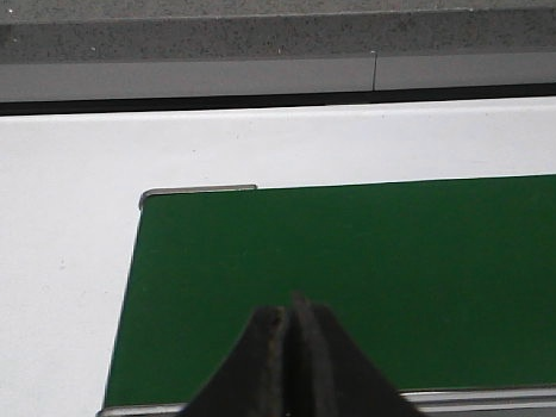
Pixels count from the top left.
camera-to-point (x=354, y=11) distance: 506 millimetres
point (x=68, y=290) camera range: 429 millimetres
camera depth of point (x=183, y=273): 349 millimetres
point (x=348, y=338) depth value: 102 millimetres
